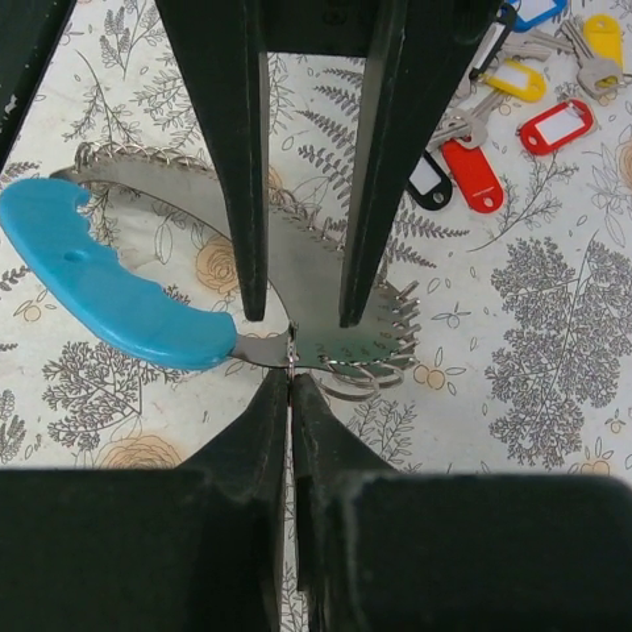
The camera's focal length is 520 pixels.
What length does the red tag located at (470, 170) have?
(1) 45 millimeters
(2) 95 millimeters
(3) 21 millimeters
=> (1) 45 millimeters
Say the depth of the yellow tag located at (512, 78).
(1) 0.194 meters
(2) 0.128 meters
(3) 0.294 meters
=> (3) 0.294 meters
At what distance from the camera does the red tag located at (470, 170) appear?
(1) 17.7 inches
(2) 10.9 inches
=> (2) 10.9 inches
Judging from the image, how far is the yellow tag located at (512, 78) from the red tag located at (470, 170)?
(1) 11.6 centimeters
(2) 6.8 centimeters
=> (2) 6.8 centimeters
